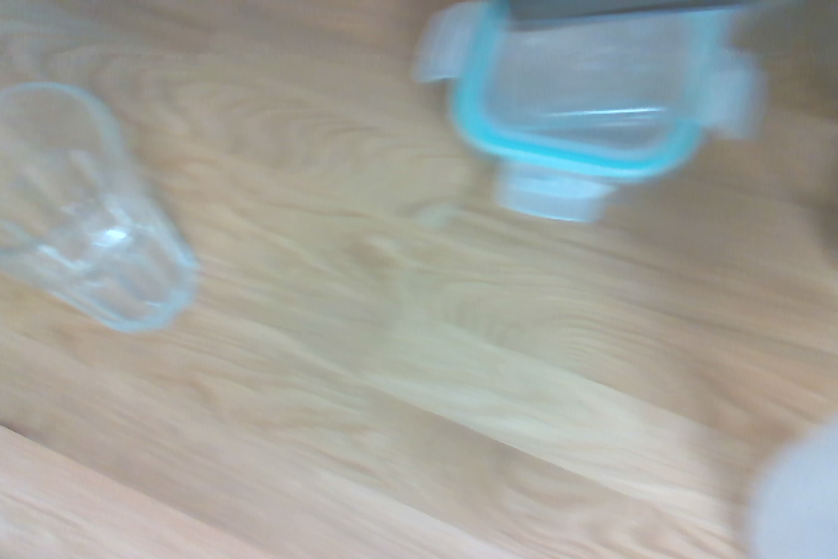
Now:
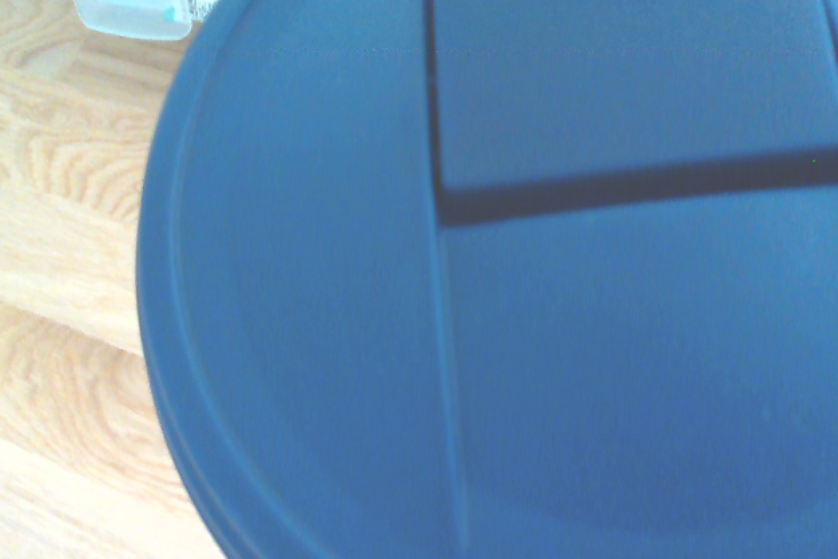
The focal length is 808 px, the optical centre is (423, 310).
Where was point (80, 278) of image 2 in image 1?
[478, 391]
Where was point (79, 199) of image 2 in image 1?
[469, 327]
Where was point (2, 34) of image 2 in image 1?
[387, 186]
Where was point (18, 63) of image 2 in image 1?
[404, 212]
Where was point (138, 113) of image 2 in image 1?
[509, 258]
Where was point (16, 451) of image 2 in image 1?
[444, 527]
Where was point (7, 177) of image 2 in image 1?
[408, 305]
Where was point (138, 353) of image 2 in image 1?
[532, 453]
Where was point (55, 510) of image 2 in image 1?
out of view
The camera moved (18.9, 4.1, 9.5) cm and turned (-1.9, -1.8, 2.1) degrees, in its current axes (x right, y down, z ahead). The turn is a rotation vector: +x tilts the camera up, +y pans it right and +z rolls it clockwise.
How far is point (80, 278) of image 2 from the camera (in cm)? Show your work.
Same point in image 1: (478, 391)
Lens distortion: small
With the camera's turn undone = (478, 391) rotated by (1.9, 1.8, -2.1) degrees = (506, 362)
Shift in x = 506 - 80 = 426 px
Pixels from centre = 506 - 423 = 83 px
Depth = (focal length * move right - pixels from centre * move ahead) / shift = (808 * 18.9 - 83 * 9.5) / 426 = (15271.2 - 788.5) / 426 = 14482.7 / 426 = 34.0 cm
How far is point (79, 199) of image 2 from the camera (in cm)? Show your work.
Same point in image 1: (469, 327)
Lens distortion: small
With the camera's turn undone = (469, 327) rotated by (1.9, 1.8, -2.1) degrees = (495, 298)
Shift in x = 495 - 79 = 416 px
Pixels from centre = 495 - 423 = 72 px
Depth = (focal length * move right - pixels from centre * move ahead) / shift = (808 * 18.9 - 72 * 9.5) / 416 = (15271.2 - 684) / 416 = 14587.2 / 416 = 35.1 cm
